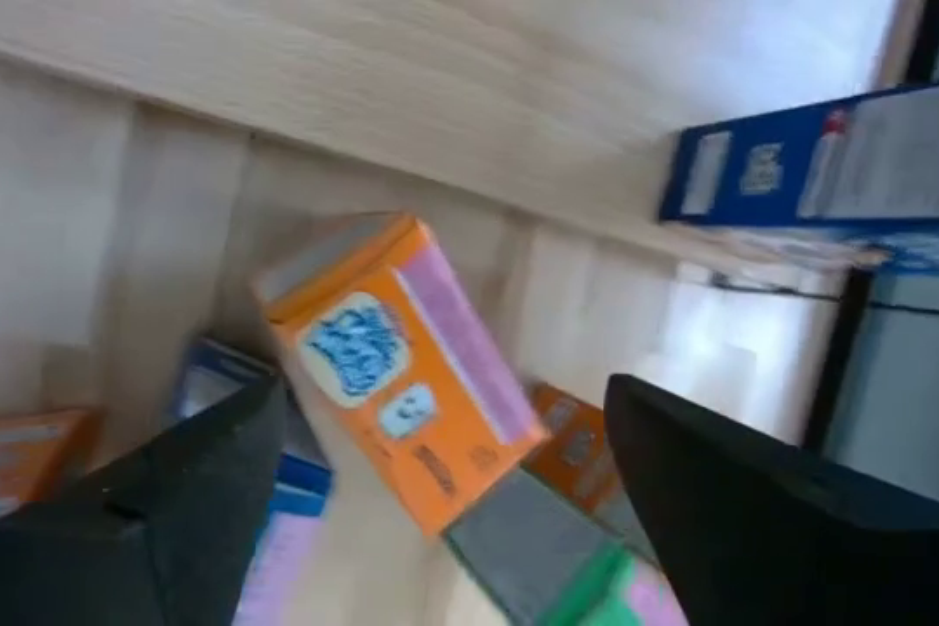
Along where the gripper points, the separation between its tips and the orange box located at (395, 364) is 0.026 meters.
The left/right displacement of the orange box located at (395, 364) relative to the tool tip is 0.013 meters to the left.
